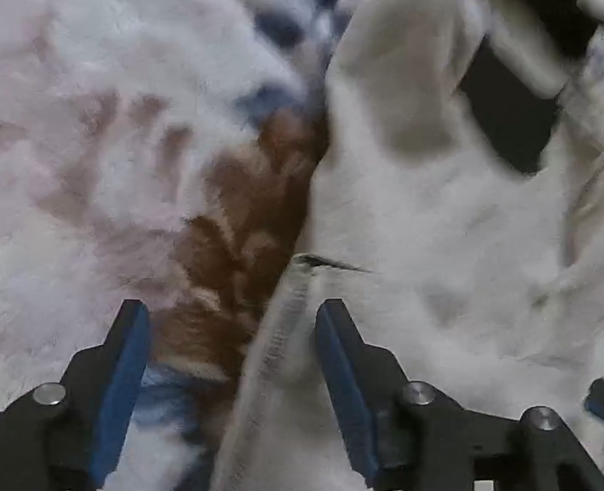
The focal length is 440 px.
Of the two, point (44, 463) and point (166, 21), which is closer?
point (44, 463)

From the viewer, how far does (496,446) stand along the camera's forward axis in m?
0.078

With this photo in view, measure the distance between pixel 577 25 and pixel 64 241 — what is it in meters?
0.481

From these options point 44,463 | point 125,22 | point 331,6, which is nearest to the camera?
point 44,463

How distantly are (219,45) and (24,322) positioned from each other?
134mm

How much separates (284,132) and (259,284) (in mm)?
66

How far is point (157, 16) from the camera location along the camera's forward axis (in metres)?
0.152

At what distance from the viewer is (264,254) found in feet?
0.597

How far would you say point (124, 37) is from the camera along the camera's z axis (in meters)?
0.145

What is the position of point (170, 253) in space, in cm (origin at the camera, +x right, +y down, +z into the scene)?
(-4.9, 0.3, 15.9)

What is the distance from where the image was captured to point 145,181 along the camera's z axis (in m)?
0.153

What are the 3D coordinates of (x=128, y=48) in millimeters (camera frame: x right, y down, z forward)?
(-65, -75, 147)

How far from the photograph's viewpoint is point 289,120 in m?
0.188

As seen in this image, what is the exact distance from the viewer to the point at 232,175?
6.81 inches

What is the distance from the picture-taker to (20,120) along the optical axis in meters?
0.126

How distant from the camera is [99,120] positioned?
0.467ft

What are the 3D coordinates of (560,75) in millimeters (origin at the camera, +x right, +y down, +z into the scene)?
(274, -161, 373)

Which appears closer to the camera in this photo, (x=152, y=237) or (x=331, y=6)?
(x=152, y=237)

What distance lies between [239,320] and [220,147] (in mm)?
70

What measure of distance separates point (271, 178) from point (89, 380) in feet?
0.390

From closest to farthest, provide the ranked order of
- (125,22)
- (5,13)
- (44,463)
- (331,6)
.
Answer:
(44,463), (5,13), (125,22), (331,6)

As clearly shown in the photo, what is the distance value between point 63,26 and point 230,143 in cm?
8.2

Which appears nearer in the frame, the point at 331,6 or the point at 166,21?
the point at 166,21
